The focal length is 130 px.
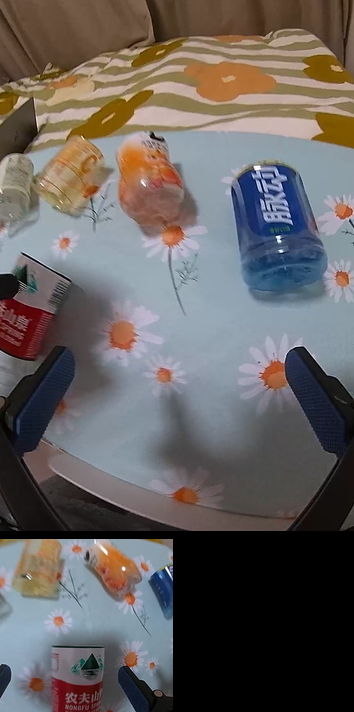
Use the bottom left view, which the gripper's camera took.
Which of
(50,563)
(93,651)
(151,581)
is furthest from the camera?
(151,581)

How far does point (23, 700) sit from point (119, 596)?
0.753 feet

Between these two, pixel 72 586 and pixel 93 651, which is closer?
pixel 93 651

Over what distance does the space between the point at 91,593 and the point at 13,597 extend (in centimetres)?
12.3

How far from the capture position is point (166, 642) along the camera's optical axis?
216mm

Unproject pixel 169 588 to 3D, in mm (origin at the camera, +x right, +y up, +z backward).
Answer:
(150, 65, -183)

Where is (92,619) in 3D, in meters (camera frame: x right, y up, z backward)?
(0.009, 0.010, -0.192)

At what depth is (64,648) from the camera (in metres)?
0.117

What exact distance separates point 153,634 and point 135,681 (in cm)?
15.6

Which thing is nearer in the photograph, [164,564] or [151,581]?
[151,581]

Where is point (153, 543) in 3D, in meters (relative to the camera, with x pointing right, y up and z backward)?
(0.200, 0.227, -0.265)

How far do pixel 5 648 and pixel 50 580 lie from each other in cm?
12.0

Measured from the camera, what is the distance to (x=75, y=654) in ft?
0.380

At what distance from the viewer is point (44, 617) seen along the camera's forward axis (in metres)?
0.178

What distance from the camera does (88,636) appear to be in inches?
7.35

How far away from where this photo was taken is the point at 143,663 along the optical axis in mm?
199

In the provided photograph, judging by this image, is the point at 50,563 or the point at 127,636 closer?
the point at 50,563

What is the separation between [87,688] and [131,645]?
115 millimetres

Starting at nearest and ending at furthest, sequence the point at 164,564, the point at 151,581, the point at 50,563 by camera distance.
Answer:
the point at 50,563 < the point at 151,581 < the point at 164,564

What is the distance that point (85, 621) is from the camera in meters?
0.189

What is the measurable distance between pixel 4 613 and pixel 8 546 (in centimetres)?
14.6

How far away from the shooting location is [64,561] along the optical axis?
0.198 metres

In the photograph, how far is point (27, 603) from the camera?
176mm
